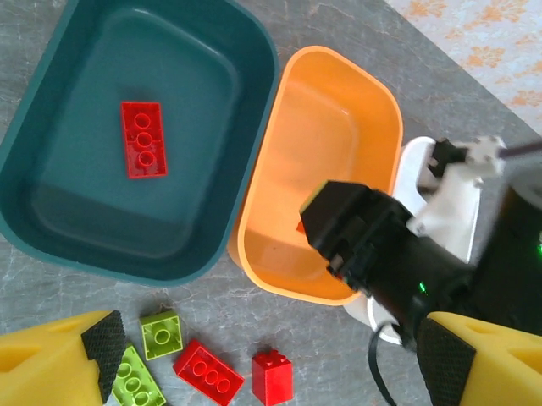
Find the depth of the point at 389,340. 363 millimetres
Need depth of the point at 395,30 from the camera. 473 millimetres
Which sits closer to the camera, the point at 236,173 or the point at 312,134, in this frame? the point at 236,173
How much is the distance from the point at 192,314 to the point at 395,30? 464 millimetres
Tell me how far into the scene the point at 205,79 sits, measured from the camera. 333 millimetres
